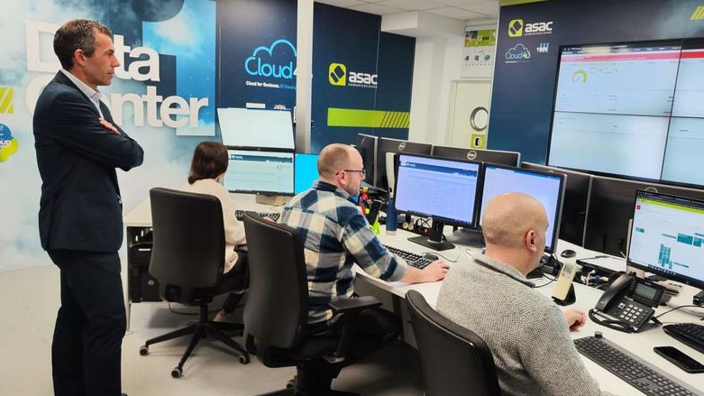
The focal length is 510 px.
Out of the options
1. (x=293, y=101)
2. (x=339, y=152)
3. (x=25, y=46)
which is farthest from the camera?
(x=293, y=101)

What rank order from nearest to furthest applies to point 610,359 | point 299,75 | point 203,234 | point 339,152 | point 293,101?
point 610,359 < point 339,152 < point 203,234 < point 299,75 < point 293,101

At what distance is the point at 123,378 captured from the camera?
2.73 meters

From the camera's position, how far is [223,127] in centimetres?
382

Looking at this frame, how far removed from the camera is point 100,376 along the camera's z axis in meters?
2.10

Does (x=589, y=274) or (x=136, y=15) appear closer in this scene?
(x=589, y=274)

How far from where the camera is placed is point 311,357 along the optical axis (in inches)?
81.6

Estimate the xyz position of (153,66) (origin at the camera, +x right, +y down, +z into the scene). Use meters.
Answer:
(-1.91, -1.27, 4.93)

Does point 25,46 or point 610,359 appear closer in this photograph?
point 610,359

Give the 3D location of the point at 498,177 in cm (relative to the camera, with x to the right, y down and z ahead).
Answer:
(75, -11, 256)

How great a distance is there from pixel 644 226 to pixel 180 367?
2380 millimetres

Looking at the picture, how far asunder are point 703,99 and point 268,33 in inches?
169

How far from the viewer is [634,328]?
70.0 inches

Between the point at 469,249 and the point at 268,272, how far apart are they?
4.08 feet

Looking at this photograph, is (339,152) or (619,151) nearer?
(339,152)

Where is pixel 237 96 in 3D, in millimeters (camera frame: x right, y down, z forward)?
(-1252, -1117, 5588)

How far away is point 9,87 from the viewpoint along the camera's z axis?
13.8 feet

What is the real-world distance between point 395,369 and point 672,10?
3863 mm

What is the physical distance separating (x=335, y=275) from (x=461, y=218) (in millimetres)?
887

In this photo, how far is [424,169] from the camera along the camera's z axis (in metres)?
2.81

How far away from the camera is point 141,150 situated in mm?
2157

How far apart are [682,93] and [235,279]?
13.2 ft

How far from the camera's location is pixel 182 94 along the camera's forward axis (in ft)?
17.0
